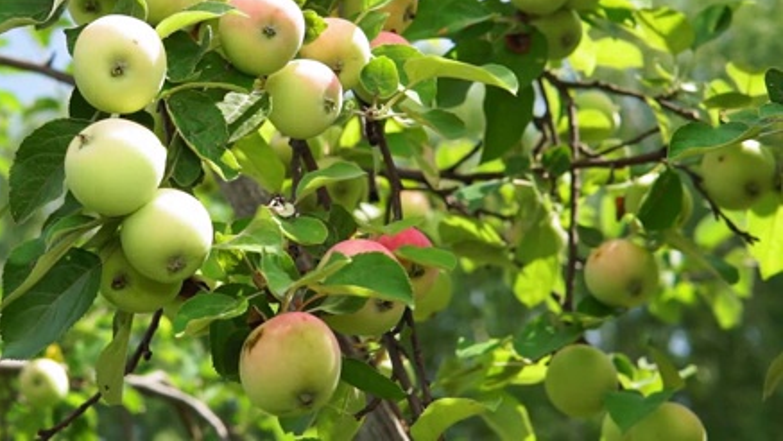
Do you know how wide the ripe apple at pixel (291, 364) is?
Looks like 2.4 in.
